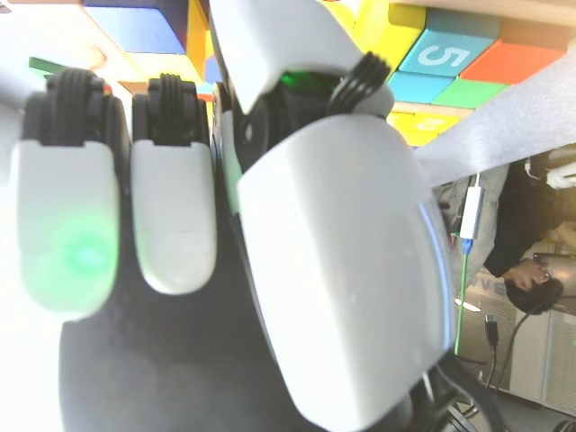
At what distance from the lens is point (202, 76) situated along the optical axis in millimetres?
159

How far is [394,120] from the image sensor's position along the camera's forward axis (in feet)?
0.65

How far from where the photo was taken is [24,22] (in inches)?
4.46
